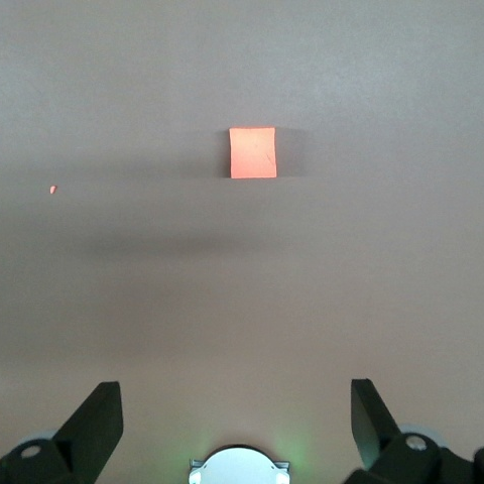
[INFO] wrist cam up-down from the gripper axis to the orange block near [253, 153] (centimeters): 13.5 up
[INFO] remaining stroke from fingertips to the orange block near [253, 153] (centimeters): 35.5
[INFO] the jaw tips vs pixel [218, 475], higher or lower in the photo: higher
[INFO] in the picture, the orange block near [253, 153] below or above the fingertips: above
